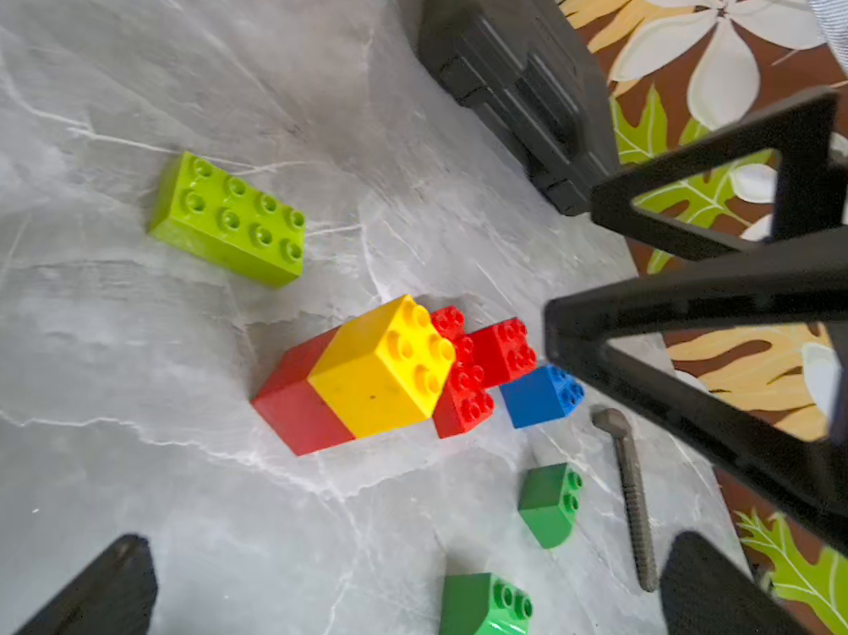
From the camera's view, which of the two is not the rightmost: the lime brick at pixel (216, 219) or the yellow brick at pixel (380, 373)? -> the lime brick
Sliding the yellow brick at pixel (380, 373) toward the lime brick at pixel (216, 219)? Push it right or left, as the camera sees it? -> left
